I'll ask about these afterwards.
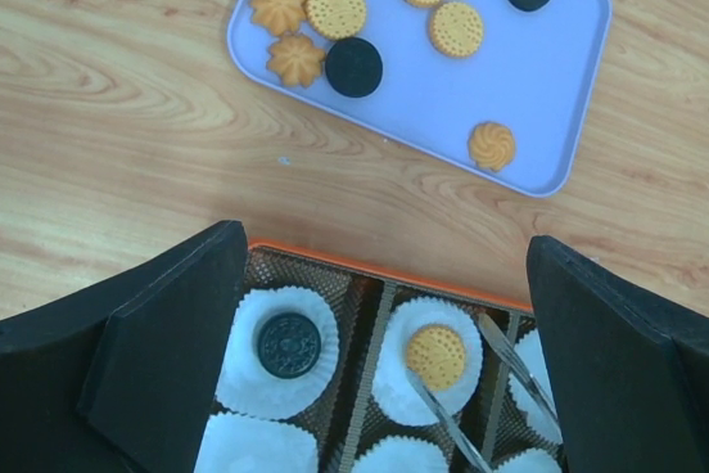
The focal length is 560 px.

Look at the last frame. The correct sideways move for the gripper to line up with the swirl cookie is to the right.
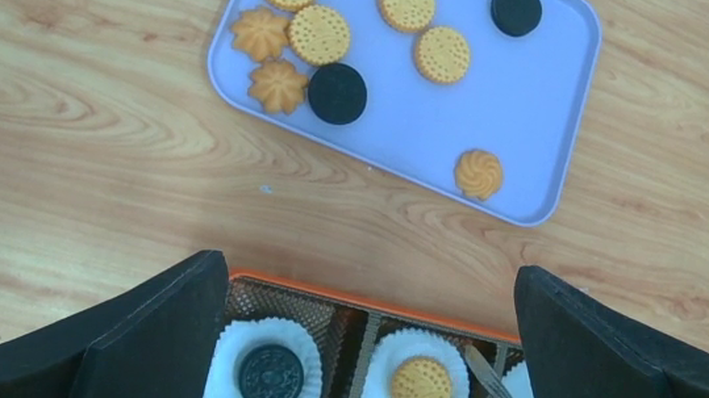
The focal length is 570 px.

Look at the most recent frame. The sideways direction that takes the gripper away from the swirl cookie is left.
